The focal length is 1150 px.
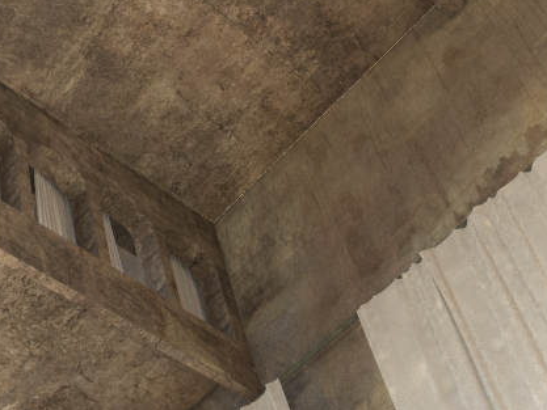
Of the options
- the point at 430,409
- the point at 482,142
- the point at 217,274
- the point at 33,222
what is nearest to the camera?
the point at 430,409

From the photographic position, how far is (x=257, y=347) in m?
11.4

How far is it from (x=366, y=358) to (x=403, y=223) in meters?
1.34

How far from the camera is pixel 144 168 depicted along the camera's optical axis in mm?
12490

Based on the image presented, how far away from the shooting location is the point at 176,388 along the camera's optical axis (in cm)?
1142

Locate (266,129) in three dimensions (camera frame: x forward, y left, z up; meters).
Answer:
(12.55, 0.08, 0.77)

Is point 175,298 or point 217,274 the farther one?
point 217,274

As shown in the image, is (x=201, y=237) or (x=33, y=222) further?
(x=201, y=237)

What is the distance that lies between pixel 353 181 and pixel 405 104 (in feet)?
2.85

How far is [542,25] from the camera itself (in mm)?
10865

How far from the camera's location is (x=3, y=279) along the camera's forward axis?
10156 millimetres

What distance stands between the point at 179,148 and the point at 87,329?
8.38ft

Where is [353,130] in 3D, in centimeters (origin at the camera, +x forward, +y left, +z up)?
(1209, -79, 72)

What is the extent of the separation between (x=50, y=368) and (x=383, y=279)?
325cm

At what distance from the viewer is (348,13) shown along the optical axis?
39.4ft

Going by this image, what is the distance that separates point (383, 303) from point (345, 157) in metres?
2.21

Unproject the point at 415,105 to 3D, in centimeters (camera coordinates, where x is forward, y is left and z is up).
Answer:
(1158, -133, 91)

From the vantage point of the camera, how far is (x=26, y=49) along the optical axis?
1140 cm

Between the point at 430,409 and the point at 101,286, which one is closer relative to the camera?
the point at 430,409

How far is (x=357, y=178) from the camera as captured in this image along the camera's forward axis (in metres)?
11.6

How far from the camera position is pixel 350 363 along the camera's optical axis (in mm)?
10335

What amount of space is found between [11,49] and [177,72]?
166 centimetres

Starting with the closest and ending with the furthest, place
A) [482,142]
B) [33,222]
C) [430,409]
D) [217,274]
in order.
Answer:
1. [430,409]
2. [33,222]
3. [482,142]
4. [217,274]
